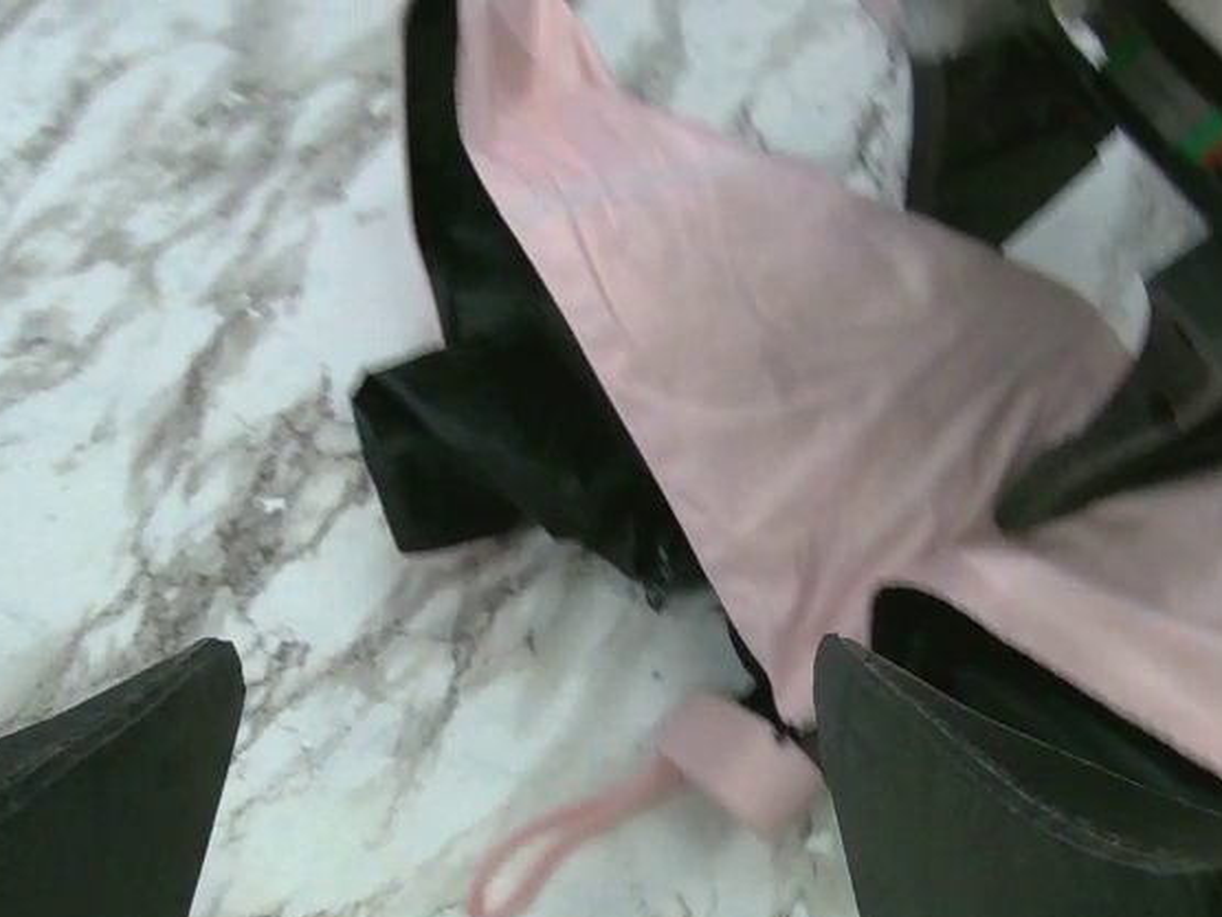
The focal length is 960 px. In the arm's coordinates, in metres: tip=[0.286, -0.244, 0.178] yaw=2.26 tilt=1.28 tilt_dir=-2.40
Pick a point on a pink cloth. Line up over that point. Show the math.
Pink cloth: pixel (838, 361)
Going straight down, the gripper lands at: (637, 797)
Offset right in the image ≈ 0.065 m
Offset up in the image ≈ 0.095 m
Image right, in the arm's axes = (cos(yaw), sin(yaw)) = (cos(2.26), sin(2.26)) = (-0.636, 0.772)
Image up, in the arm's axes = (-sin(yaw), cos(yaw)) = (-0.772, -0.636)
Move = offset right · image right + offset up · image up = 0.065 · (-0.636, 0.772) + 0.095 · (-0.772, -0.636) = (-0.115, -0.010) m
Goal = tip + move = (0.286, -0.244) + (-0.115, -0.010) = (0.171, -0.254) m
Distance to move = √((-0.115)² + (-0.010)²) = 0.115 m
Lined up before moving (within 0.02 m)? 0.115 ≥ 0.02, so no
